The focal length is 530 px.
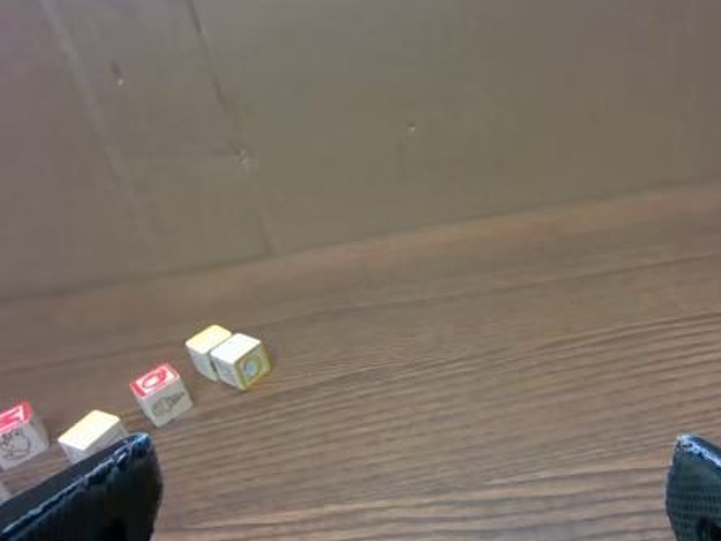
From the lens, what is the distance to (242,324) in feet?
1.706

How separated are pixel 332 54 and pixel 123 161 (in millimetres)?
266

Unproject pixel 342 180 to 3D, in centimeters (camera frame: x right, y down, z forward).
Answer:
(-1.9, -10.3, 60.8)

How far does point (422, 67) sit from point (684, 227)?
0.311 meters

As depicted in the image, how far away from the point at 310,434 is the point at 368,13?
0.408m

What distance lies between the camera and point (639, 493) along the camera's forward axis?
26.2cm

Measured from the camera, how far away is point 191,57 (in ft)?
1.839

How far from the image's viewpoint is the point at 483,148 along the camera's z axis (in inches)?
22.78

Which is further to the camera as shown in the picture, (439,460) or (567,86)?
(567,86)

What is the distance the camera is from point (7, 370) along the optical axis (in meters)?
0.547

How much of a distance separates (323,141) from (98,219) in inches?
11.37

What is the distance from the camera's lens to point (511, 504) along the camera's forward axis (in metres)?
0.277

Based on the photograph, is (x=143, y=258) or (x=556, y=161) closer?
(x=556, y=161)

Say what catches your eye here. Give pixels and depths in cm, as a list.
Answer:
- red block (159, 384): 40.7 cm

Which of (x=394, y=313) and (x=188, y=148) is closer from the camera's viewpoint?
(x=394, y=313)

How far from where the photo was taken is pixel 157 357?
504 mm

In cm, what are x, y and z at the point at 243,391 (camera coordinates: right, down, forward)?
(-9.1, 9.5, 42.5)

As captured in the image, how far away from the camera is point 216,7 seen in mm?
537
